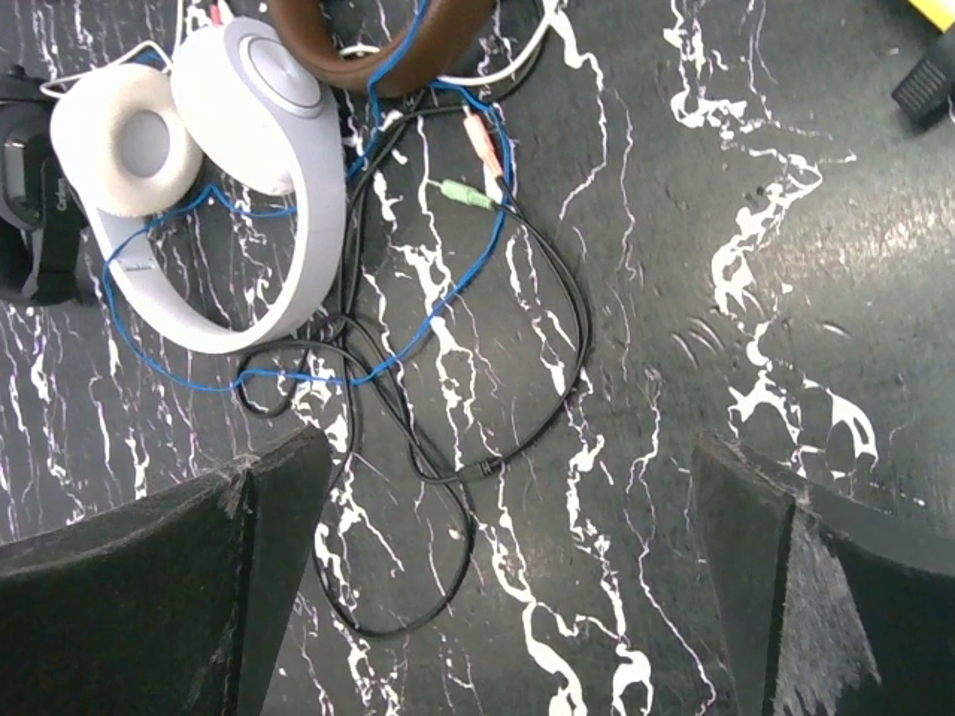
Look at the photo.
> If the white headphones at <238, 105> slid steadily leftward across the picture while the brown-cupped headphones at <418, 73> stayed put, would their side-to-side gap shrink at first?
no
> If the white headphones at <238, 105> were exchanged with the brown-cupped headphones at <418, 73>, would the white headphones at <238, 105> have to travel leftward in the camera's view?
no
